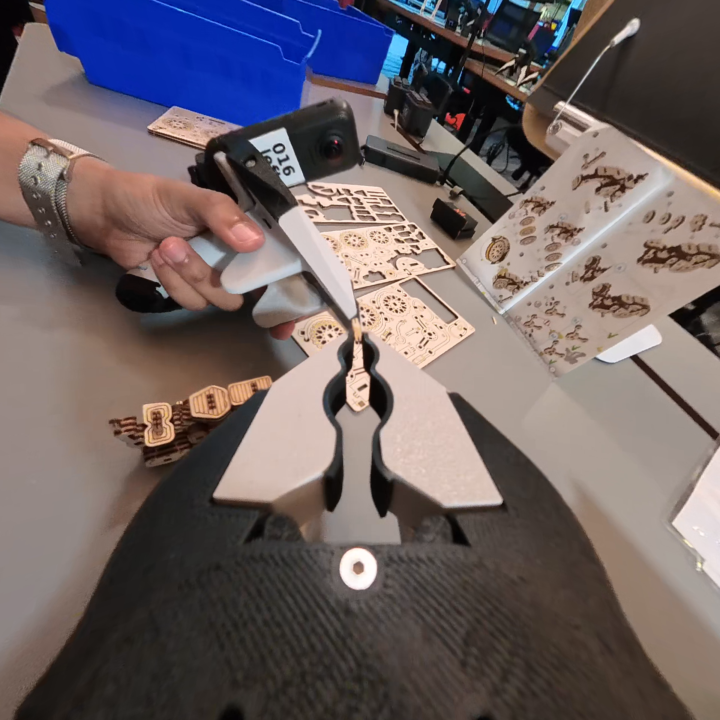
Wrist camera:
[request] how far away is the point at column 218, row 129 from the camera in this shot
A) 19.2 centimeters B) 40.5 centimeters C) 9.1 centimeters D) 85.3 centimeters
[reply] B) 40.5 centimeters
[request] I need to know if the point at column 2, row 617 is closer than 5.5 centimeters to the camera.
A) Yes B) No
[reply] B) No
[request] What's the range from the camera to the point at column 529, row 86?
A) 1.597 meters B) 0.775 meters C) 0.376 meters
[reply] A) 1.597 meters
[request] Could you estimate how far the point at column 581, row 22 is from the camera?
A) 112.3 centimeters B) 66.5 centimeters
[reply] B) 66.5 centimeters
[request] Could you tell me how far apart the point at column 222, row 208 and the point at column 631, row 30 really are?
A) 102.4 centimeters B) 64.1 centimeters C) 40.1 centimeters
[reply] C) 40.1 centimeters
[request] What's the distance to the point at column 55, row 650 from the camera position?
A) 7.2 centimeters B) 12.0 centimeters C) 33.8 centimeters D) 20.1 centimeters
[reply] B) 12.0 centimeters
